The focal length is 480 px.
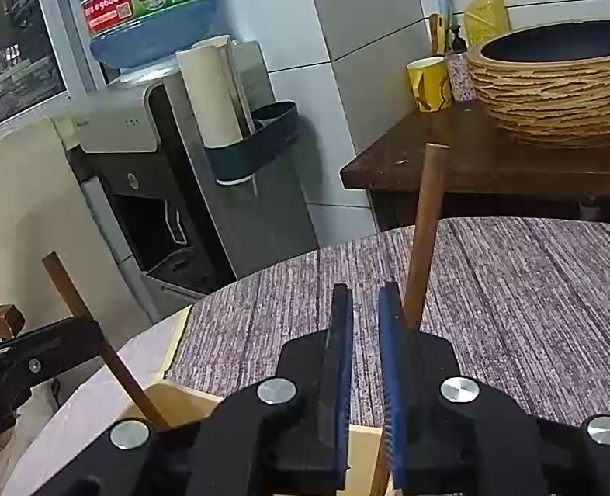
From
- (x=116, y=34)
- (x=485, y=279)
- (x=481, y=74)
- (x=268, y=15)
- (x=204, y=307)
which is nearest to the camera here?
(x=485, y=279)

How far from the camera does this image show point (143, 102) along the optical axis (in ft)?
2.312

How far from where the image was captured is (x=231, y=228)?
0.885 m

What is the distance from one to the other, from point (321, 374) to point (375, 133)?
0.879 metres

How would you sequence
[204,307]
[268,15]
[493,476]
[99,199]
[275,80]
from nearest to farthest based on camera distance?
[493,476] < [204,307] < [268,15] < [275,80] < [99,199]

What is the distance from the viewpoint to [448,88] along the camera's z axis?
0.948 metres

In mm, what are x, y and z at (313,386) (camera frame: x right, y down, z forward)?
(1, 26, 86)

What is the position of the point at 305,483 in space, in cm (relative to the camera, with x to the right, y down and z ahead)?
(-0.1, 3.8, 7.0)

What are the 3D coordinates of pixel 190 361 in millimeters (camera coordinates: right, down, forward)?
(-122, 122, 489)

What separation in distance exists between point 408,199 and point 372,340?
42.0 centimetres

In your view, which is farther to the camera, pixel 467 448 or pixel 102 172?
pixel 102 172

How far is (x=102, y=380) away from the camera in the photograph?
0.498m

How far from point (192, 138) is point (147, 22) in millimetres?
224

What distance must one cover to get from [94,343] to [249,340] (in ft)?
1.052

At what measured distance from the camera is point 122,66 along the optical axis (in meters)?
0.816

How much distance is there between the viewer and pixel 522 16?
2.888ft

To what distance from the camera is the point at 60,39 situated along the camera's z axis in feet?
2.926

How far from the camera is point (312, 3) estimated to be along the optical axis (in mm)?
746

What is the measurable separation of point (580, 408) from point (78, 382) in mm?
969

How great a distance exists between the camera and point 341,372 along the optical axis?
8.9cm

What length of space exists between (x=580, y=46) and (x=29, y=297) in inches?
48.29

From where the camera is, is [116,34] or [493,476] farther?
[116,34]

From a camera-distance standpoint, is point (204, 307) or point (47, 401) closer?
point (204, 307)
